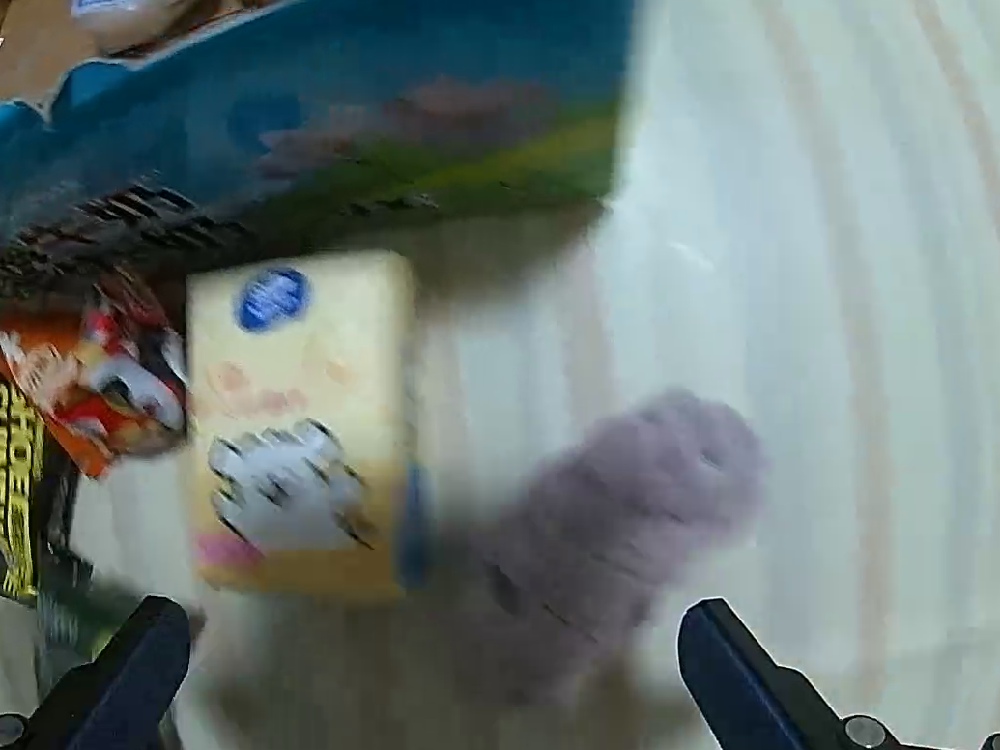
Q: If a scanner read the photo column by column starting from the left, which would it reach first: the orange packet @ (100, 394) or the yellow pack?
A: the orange packet
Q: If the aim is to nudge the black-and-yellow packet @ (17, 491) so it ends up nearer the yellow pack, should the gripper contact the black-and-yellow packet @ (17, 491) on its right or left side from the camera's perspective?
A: left
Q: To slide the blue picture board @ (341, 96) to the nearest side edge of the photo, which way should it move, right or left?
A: left
